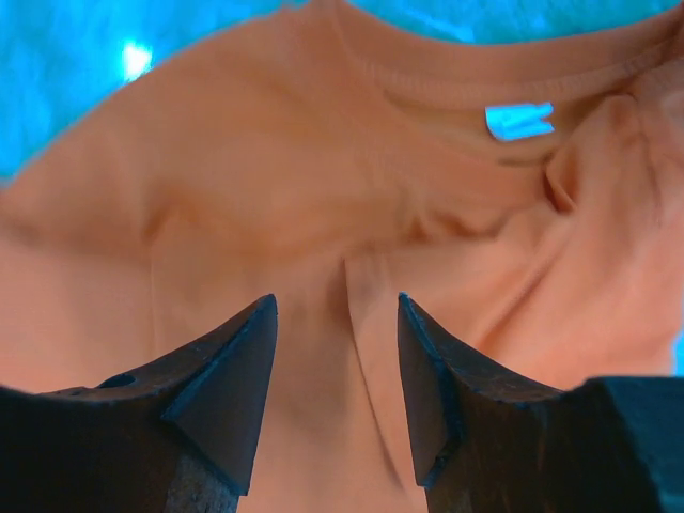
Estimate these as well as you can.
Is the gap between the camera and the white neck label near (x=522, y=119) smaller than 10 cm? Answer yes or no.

No.

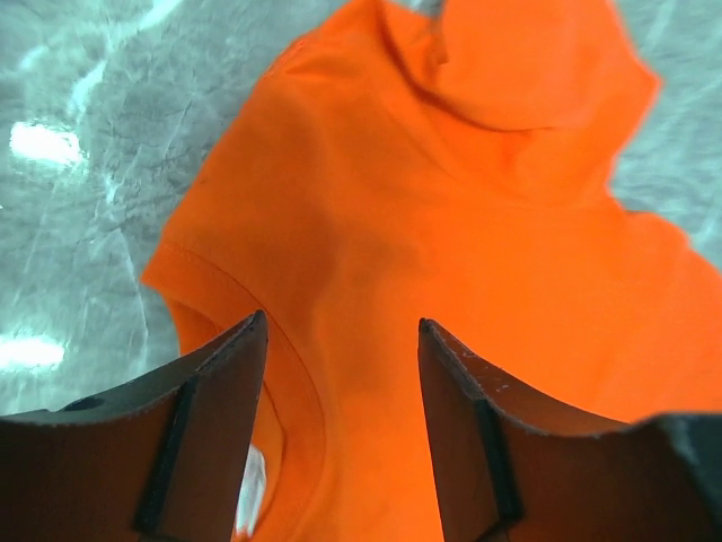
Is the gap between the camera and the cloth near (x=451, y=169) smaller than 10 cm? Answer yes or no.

No.

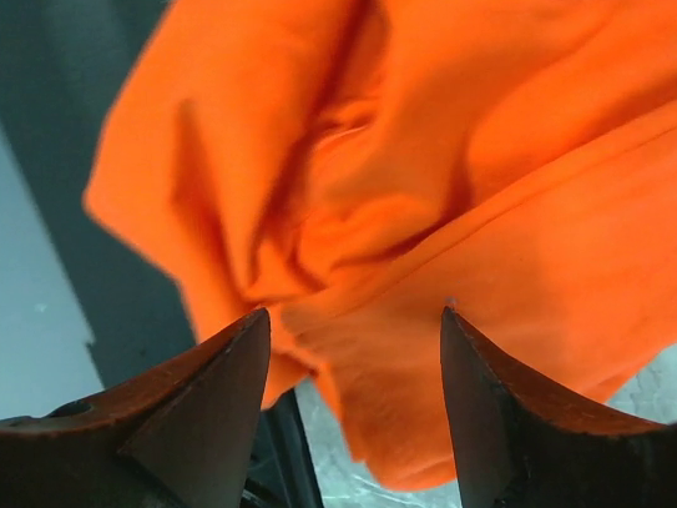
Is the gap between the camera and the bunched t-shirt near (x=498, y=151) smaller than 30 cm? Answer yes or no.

Yes.

